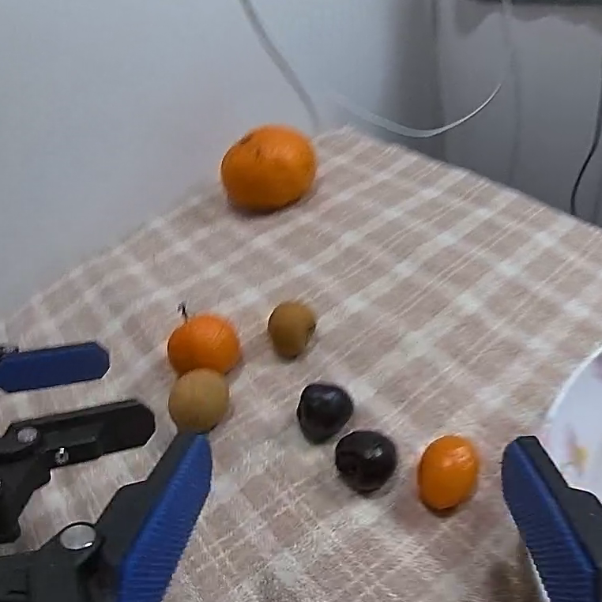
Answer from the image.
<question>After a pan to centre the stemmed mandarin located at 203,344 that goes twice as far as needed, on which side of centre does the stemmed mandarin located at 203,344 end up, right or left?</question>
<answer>right</answer>
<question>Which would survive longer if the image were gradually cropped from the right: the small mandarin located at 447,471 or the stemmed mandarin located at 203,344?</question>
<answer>the stemmed mandarin</answer>
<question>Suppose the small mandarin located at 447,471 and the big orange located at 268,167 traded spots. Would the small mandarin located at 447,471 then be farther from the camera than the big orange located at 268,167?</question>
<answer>yes</answer>
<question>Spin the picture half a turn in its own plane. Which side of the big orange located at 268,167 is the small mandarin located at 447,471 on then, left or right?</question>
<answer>left</answer>
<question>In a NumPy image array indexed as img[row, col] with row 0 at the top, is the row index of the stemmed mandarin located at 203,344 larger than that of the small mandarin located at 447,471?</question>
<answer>no</answer>
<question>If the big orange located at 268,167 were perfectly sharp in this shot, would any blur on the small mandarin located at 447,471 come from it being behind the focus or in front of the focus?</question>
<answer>in front of the focus</answer>
